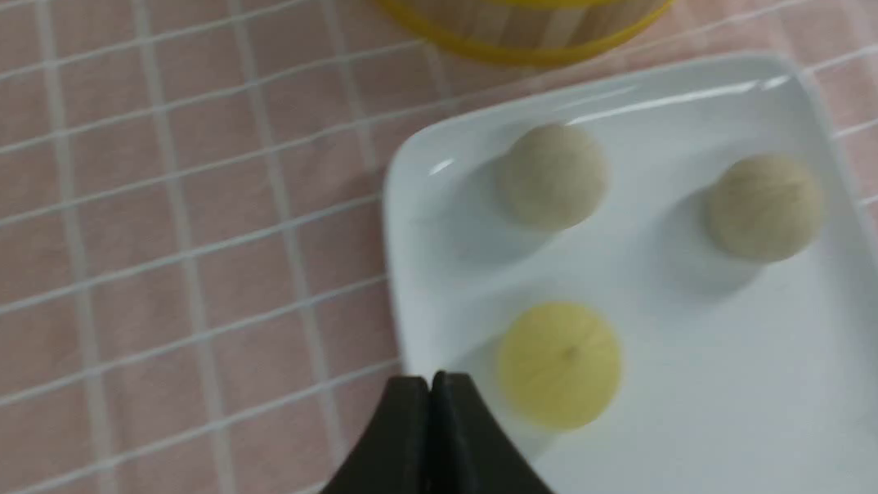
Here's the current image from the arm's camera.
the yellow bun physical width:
5.3 centimeters.
